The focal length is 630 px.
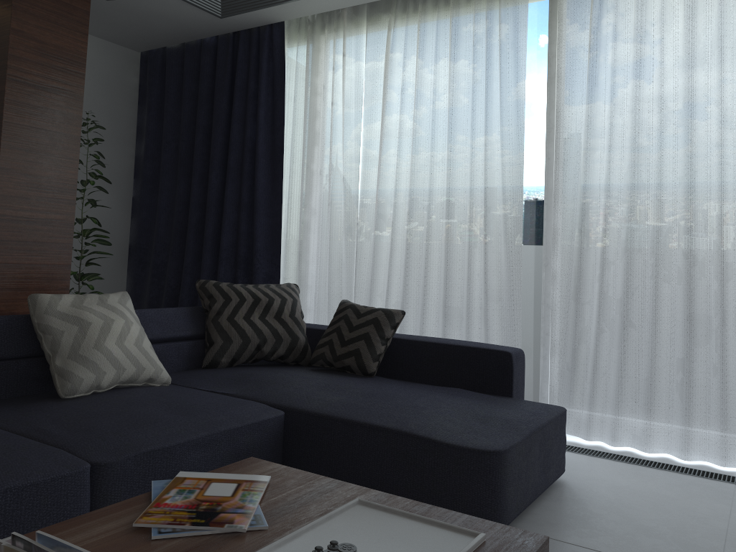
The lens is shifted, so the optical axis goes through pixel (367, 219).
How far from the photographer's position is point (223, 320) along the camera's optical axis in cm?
323

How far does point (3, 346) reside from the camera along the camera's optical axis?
2417 millimetres

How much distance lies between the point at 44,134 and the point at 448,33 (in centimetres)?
245

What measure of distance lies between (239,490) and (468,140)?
279 cm

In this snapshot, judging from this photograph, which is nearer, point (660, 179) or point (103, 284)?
point (660, 179)

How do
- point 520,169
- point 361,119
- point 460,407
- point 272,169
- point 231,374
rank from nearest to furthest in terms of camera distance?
point 460,407 → point 231,374 → point 520,169 → point 361,119 → point 272,169

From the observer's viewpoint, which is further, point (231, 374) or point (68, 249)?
point (68, 249)

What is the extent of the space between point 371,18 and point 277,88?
0.83 meters

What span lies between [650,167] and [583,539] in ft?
6.13

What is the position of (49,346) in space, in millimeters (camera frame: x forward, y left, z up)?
(2401, 1205, -479)

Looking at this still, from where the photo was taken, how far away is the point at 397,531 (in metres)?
1.26

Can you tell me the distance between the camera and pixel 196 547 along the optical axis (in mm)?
1162

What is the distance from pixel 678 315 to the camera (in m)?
3.08

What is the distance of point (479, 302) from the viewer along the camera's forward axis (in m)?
3.69

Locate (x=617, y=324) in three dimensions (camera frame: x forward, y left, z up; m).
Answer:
(3.21, -1.26, -0.53)

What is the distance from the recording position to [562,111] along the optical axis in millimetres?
3438

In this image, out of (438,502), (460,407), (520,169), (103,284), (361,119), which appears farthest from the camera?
(103,284)

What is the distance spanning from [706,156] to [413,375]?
5.84 ft

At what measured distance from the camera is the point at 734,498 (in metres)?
2.52

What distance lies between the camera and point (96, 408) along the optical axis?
223 centimetres

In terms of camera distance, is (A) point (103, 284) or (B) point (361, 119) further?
(A) point (103, 284)

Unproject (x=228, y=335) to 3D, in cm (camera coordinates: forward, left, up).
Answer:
(318, 70, -58)

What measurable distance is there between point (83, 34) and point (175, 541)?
3.36 meters
